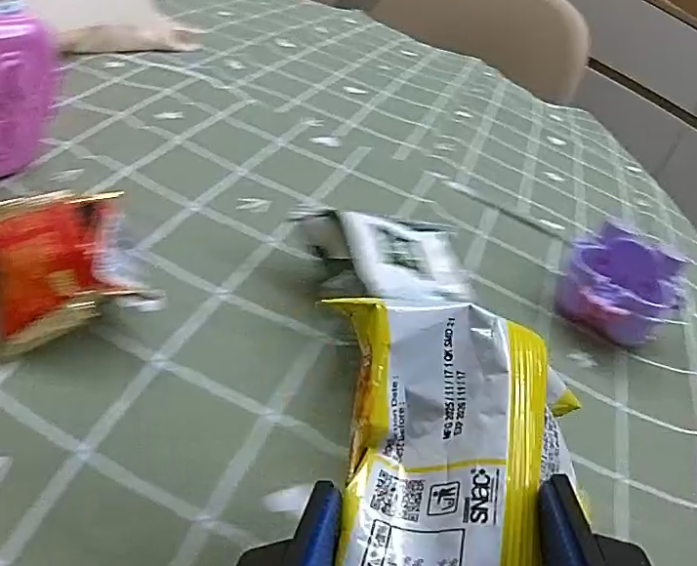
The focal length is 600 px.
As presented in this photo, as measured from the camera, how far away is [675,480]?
0.788 ft

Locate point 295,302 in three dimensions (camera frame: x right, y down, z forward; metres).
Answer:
(-0.024, 0.008, 0.266)

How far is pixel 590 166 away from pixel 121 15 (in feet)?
1.47

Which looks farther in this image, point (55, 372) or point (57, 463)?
point (55, 372)

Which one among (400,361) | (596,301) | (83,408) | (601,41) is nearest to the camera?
(400,361)

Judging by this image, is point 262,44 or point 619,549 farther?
point 262,44

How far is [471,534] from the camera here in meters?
0.10

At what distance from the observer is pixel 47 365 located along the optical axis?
0.658 ft

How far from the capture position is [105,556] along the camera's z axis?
0.506ft

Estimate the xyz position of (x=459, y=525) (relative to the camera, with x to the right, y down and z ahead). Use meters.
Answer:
(0.020, 0.046, 0.105)

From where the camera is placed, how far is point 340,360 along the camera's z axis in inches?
9.64

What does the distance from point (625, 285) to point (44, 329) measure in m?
0.30

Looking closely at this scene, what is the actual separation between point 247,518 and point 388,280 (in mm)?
106

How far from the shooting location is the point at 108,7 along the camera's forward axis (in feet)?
1.38

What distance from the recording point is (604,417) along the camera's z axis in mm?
263

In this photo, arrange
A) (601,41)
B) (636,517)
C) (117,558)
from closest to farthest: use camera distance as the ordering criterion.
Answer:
(117,558) → (636,517) → (601,41)

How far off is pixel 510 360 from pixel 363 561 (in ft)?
0.17

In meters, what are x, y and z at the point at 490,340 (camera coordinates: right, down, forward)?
(0.031, 0.012, 0.129)

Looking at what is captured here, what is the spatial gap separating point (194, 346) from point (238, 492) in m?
0.07

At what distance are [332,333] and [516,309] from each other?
0.367ft

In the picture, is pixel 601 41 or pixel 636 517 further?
pixel 601 41

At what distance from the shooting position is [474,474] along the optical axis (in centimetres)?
11.0

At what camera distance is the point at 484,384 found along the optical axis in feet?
0.40
